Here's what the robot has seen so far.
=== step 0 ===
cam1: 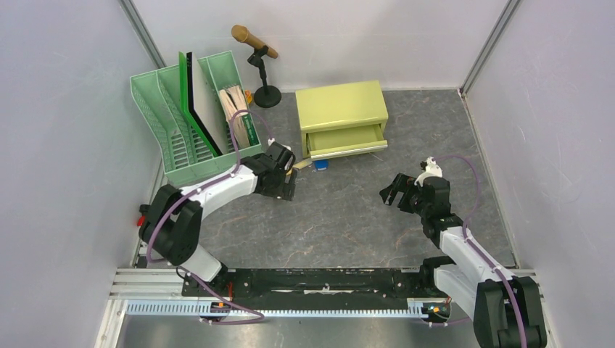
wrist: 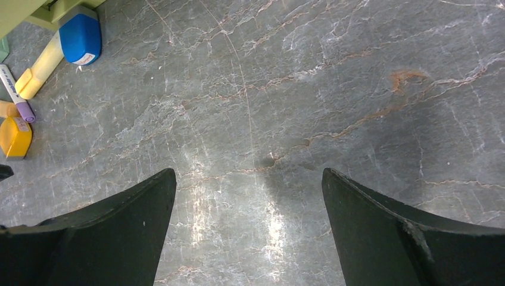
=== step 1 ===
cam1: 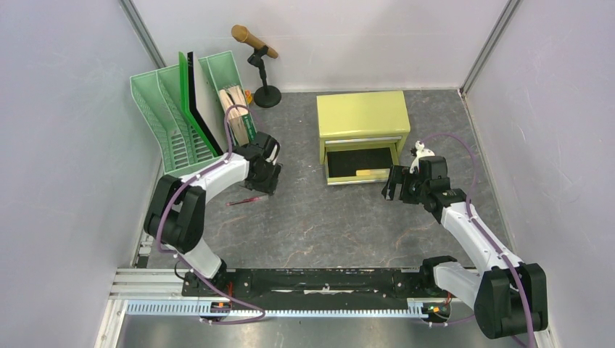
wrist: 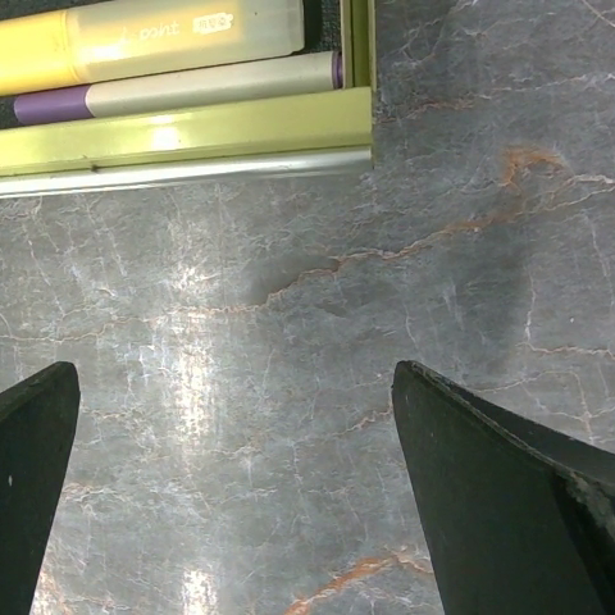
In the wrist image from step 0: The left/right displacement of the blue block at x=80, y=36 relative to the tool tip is 17.7 centimeters left.
